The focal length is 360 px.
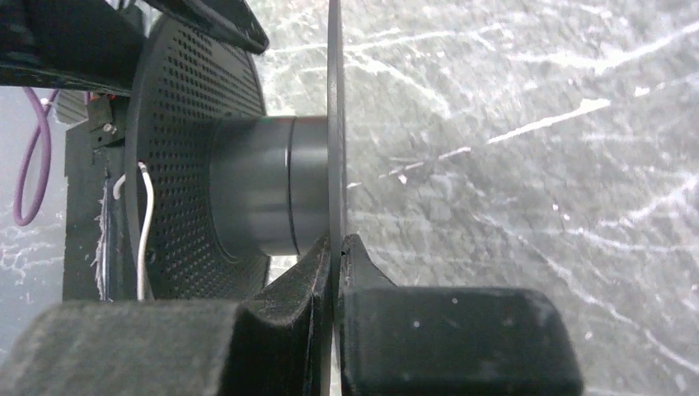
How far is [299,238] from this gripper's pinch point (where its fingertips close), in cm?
3.5

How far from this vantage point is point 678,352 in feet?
0.761

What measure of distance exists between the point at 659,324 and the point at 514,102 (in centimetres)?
19.3

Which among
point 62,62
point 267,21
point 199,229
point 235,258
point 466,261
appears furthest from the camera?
point 267,21

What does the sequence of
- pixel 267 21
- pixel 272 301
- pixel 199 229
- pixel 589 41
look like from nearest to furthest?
pixel 272 301 → pixel 199 229 → pixel 589 41 → pixel 267 21

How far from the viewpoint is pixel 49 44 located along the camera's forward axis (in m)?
0.122

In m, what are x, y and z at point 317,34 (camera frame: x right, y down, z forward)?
(-0.041, -0.175, 0.386)

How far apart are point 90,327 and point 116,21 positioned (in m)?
0.164

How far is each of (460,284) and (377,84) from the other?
0.200 meters

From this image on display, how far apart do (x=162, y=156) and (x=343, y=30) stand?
0.301 m

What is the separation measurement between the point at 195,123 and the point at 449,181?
21.1 centimetres

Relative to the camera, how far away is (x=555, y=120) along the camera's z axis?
11.59 inches

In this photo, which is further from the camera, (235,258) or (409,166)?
(409,166)

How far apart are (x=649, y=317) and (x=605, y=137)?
0.442 feet

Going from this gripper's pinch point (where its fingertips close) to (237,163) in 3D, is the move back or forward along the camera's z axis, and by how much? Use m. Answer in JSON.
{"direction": "forward", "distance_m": 0.022}

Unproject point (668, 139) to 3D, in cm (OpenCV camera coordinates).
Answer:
(23.7, -4.3, 26.9)

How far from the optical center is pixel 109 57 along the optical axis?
0.460ft

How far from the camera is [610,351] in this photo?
0.241 meters

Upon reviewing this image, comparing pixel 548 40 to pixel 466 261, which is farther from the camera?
pixel 548 40

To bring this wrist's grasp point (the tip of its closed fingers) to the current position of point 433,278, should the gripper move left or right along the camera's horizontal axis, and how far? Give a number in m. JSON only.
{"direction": "right", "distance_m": 0.067}

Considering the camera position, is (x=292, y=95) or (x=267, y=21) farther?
(x=267, y=21)

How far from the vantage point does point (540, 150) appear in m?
0.291

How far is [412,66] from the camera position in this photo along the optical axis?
1.131ft

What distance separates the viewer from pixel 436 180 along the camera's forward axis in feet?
1.007

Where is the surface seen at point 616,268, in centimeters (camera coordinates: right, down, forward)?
(18.7, 5.2, 25.4)

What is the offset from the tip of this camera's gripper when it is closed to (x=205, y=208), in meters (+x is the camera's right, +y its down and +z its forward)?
(-0.063, -0.013, 0.013)

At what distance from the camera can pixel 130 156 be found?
0.113m
